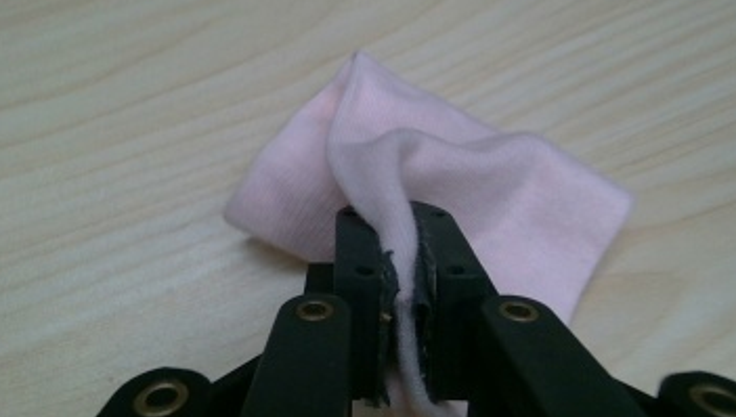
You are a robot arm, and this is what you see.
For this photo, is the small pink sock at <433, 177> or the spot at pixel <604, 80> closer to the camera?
small pink sock at <433, 177>

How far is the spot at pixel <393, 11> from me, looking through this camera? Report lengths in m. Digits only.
0.160

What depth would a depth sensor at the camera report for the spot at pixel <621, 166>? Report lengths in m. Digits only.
0.138

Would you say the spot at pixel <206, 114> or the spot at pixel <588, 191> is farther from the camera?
spot at pixel <206, 114>

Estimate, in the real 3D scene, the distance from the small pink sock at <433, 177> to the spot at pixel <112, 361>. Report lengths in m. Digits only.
0.092

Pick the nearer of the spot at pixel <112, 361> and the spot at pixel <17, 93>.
spot at pixel <112, 361>

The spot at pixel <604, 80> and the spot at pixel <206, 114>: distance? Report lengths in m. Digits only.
0.128

